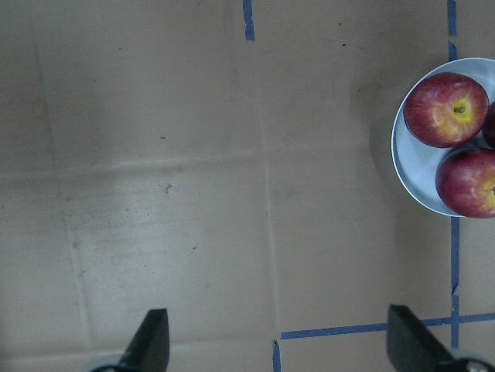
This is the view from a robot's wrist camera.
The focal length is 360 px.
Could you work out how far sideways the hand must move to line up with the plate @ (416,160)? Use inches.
Right 7.4 inches
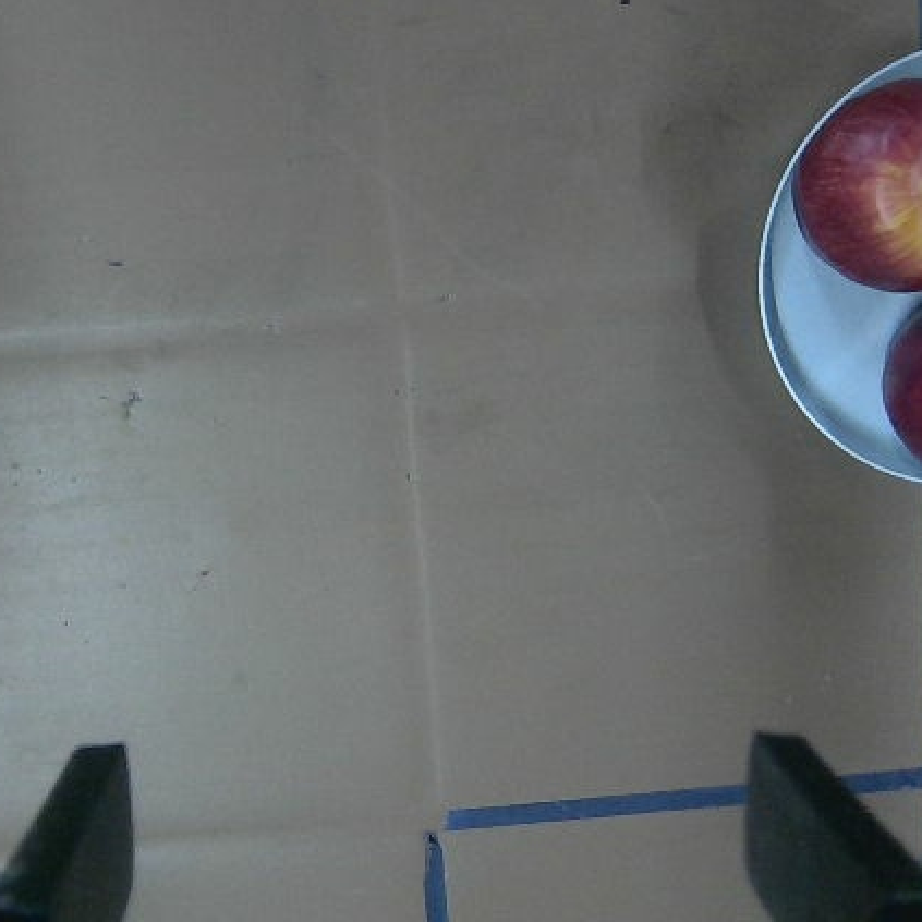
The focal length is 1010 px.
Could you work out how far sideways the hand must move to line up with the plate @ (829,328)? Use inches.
Right 7.4 inches
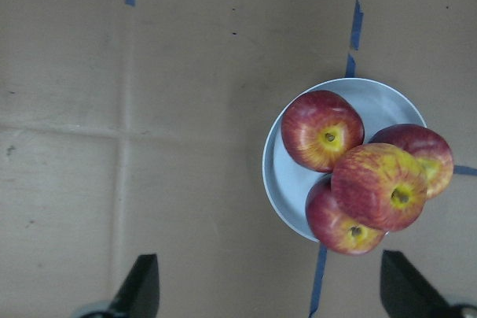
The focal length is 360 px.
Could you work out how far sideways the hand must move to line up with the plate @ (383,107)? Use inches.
Right 5.5 inches
